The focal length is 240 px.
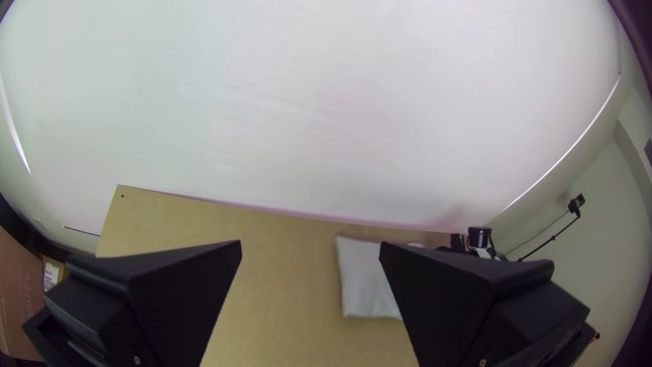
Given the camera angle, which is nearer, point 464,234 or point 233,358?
point 233,358

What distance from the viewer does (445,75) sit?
0.306 meters

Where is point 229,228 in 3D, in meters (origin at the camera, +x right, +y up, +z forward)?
(-0.168, -0.087, 0.460)

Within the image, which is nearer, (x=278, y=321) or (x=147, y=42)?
(x=147, y=42)

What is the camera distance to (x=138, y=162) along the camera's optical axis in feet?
1.179

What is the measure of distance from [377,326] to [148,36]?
67.6 centimetres

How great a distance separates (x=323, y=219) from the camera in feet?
1.904

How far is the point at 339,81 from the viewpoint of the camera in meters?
0.310

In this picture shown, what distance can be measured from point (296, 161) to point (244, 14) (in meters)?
0.274

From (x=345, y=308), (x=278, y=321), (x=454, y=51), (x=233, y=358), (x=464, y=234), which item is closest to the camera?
(x=454, y=51)

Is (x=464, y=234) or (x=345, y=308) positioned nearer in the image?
(x=345, y=308)

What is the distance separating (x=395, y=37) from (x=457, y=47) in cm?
11.2

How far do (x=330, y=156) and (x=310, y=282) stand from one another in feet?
0.855

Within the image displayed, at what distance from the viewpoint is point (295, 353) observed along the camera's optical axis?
1.169ft

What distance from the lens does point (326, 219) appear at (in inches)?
23.01

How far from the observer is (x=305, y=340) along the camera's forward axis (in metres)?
0.379

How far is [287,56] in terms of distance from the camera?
26.9cm

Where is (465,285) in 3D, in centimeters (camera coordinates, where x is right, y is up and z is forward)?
(4.2, -2.7, 4.9)

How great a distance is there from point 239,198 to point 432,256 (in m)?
0.470

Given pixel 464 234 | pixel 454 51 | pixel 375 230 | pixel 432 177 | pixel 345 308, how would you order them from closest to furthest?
pixel 454 51
pixel 345 308
pixel 432 177
pixel 375 230
pixel 464 234

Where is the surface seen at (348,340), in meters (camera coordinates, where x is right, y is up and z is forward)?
(0.077, -0.323, 0.409)

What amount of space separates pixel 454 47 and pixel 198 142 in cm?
44.1

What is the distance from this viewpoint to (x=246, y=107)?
32.4 centimetres
